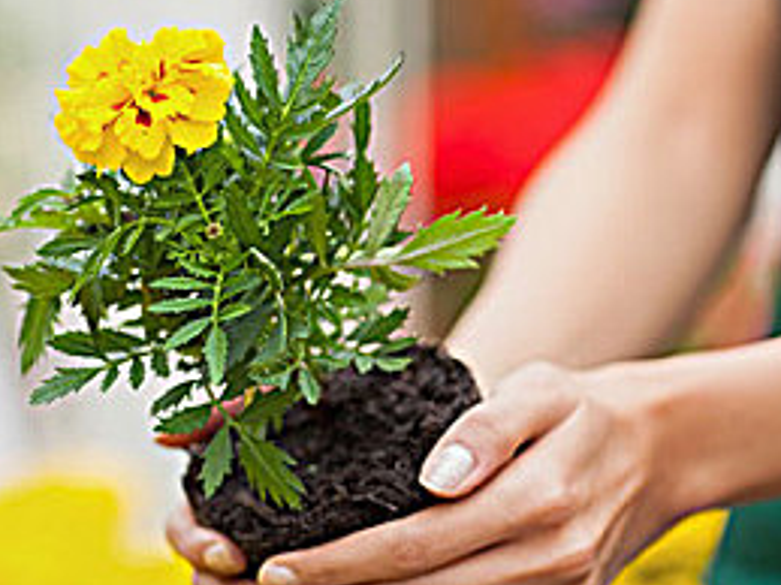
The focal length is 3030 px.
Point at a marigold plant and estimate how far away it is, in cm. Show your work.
Location: (221, 236)
Edges: (101, 43), (300, 496)
Span in the image = √((300 - 101)² + (496 - 43)²) = 495 px
Physical span ≈ 14.7 cm
Depth = focal length · physical span / span in the image = 3030 · 14.7 / 495 = 90.0 cm
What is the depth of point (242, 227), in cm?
88.8
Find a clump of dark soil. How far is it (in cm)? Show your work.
Location: (345, 462)
Edges: (242, 550), (462, 366)
Span in the image = √((462 - 242)² + (550 - 366)²) = 287 px
Physical span ≈ 8.8 cm
Depth = focal length · physical span / span in the image = 3030 · 8.8 / 287 = 92.9 cm
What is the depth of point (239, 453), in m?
0.92
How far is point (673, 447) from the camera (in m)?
0.92
